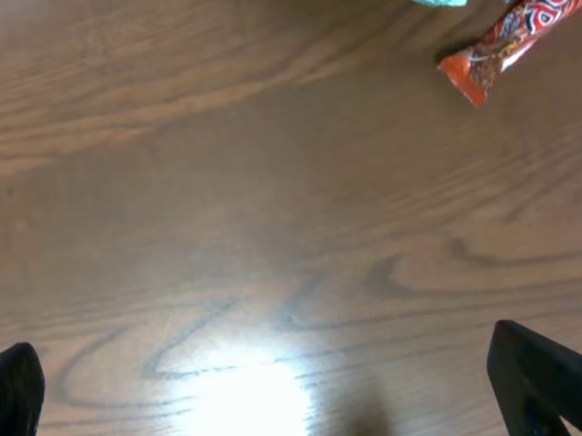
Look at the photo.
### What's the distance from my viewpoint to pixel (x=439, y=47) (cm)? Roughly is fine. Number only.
42

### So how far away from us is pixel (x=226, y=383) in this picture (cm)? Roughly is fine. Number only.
42

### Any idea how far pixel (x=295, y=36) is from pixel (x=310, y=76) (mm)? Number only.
43

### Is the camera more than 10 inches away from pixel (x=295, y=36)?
Yes.

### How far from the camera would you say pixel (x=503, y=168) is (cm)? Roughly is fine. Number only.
42

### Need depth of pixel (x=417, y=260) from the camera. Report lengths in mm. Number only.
418

